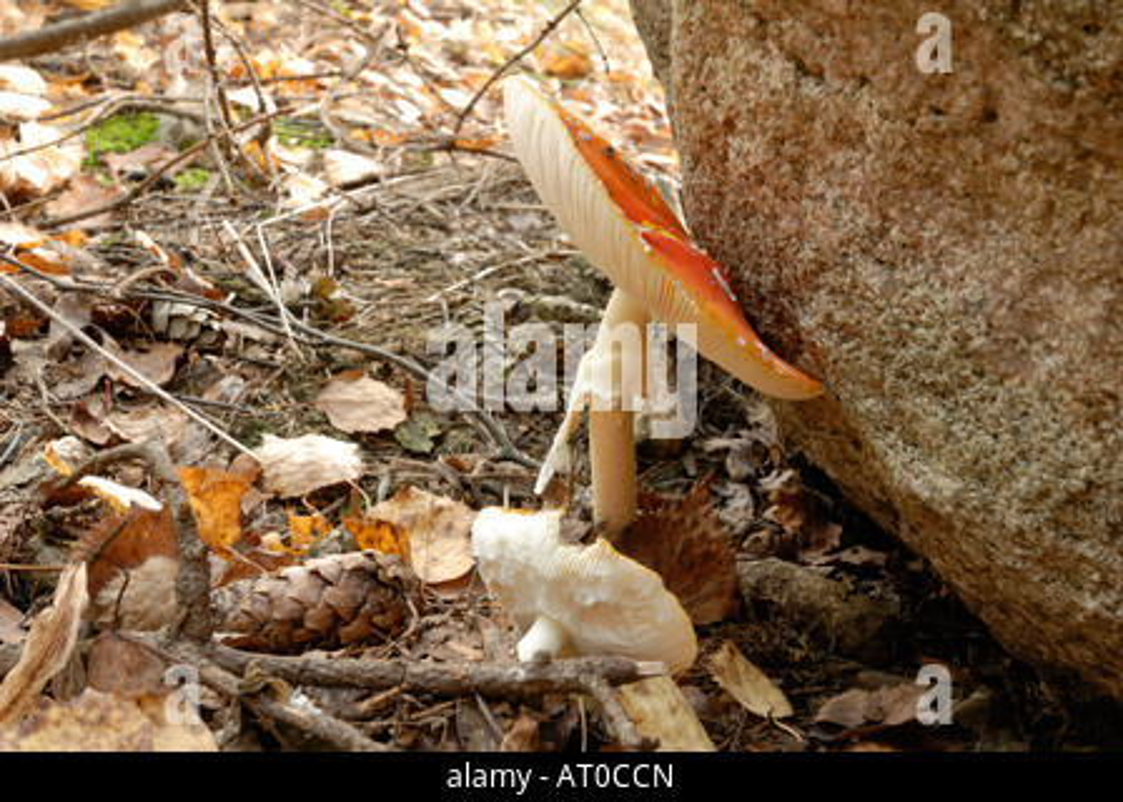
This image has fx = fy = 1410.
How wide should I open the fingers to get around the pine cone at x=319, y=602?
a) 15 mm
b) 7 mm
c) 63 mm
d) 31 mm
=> d) 31 mm
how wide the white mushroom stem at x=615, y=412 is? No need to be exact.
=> 15 mm
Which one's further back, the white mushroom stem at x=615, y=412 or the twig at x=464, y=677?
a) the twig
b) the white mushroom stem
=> b) the white mushroom stem
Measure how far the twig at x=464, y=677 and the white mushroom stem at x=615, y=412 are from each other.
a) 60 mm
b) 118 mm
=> b) 118 mm
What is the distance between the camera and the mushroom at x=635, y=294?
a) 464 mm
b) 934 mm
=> a) 464 mm
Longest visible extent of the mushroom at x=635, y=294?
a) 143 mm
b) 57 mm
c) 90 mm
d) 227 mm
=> a) 143 mm
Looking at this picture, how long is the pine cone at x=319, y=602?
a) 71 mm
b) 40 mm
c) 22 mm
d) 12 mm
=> a) 71 mm
